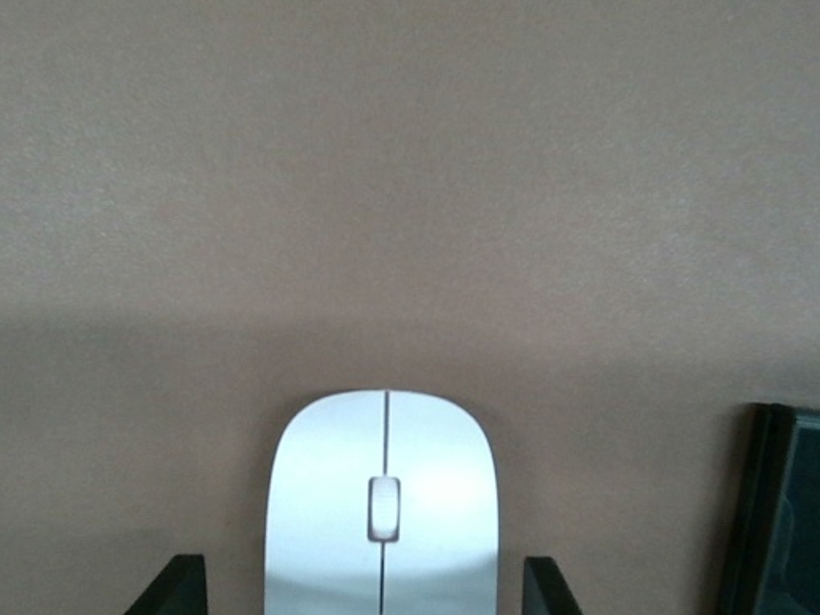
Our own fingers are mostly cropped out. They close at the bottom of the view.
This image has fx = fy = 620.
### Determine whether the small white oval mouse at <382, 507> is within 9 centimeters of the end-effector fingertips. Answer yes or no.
yes

